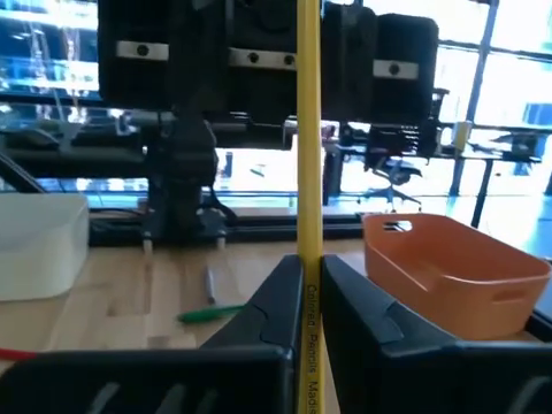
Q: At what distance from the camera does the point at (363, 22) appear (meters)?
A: Approximately 0.168 meters.
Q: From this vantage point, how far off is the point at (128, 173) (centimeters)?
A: Approximately 88.0 centimeters.
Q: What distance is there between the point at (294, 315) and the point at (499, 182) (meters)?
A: Approximately 5.144 meters.
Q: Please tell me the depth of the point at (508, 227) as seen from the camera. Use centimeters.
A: Approximately 353.2 centimeters.
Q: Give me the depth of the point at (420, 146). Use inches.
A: Approximately 96.1 inches.
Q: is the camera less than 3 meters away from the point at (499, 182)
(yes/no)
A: No.
